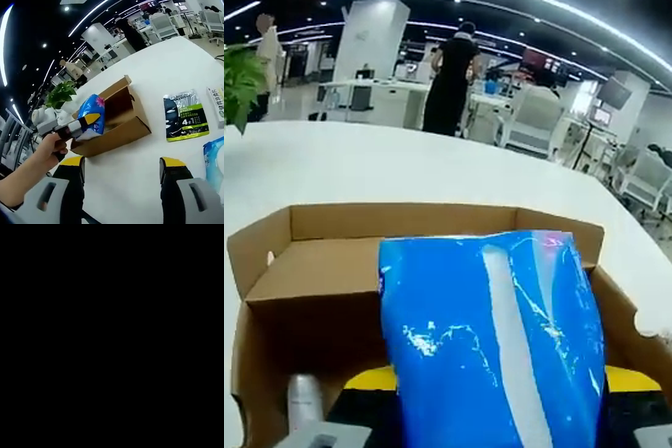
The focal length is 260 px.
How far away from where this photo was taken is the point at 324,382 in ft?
0.524

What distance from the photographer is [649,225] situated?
8.711 feet

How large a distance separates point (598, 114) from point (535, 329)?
355.6cm

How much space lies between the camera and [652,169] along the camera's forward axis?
2.016 metres

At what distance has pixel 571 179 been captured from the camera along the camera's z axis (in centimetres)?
75.1

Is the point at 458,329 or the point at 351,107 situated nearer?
the point at 458,329

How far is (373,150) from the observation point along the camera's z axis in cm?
62.2

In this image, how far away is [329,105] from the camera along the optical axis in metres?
4.273

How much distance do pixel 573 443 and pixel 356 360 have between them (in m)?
0.176

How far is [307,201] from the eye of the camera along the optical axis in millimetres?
383

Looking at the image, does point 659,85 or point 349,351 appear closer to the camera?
point 349,351

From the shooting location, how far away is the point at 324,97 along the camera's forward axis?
164.93 inches

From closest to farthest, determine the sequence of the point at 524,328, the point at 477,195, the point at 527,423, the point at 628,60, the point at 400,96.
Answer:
1. the point at 527,423
2. the point at 524,328
3. the point at 477,195
4. the point at 400,96
5. the point at 628,60

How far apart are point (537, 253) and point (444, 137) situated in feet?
2.592

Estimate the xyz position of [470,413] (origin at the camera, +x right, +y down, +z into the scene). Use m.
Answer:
(0.004, 0.055, 0.062)

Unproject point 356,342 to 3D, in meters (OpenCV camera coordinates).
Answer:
(-0.072, 0.084, 0.170)

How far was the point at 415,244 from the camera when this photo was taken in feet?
0.359

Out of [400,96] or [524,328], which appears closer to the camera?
[524,328]

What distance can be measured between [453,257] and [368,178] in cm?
42.2

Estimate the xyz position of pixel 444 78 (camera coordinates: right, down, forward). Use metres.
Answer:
(-0.100, -1.431, 2.258)

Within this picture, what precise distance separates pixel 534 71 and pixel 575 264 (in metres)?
3.140

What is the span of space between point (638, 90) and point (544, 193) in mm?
5985

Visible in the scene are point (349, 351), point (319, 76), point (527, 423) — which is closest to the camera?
point (527, 423)
